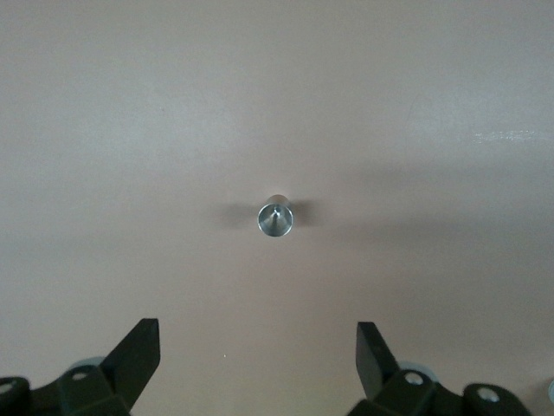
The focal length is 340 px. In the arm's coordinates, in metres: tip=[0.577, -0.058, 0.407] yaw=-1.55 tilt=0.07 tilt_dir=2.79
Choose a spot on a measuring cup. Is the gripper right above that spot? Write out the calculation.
Measuring cup: pixel (275, 218)
Where the gripper would land: (277, 223)
Error right in the image ≈ -0.003 m
Error up in the image ≈ 0.006 m
Image right, in the arm's axes = (cos(yaw), sin(yaw)) = (cos(-1.55), sin(-1.55)) = (0.021, -1.000)
Image up, in the arm's axes = (-sin(yaw), cos(yaw)) = (1.000, 0.021)
Move = error right × image right + error up × image up = -0.003 × (0.021, -1.000) + 0.006 × (1.000, 0.021) = (0.006, 0.003) m
Target = tip + move = (0.577, -0.058) + (0.006, 0.003) = (0.583, -0.055) m
Distance to move = √(0.006² + 0.003²) = 0.007 m
Lined up (within 0.02 m)? 0.007 < 0.02, so yes
